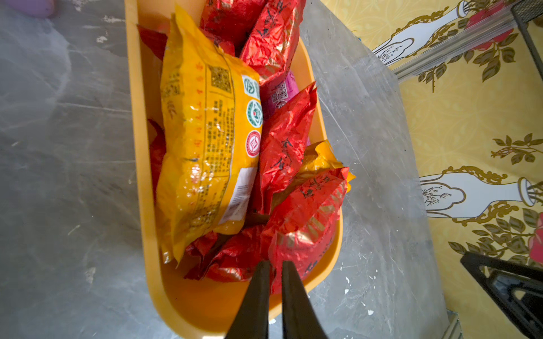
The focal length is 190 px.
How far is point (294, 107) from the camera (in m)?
0.136
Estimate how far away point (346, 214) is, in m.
0.311
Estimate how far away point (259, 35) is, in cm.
14.5
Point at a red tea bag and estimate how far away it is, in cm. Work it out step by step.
Position in the image: (285, 131)
Edges: (265, 214), (294, 96)
Span in the image = sqrt((294 - 265)**2 + (214 - 96)**2) = 122 px
Real span ~ 8.1 cm
Depth = focal length * real span / span in the image = 190 * 8.1 / 122 = 12.6 cm
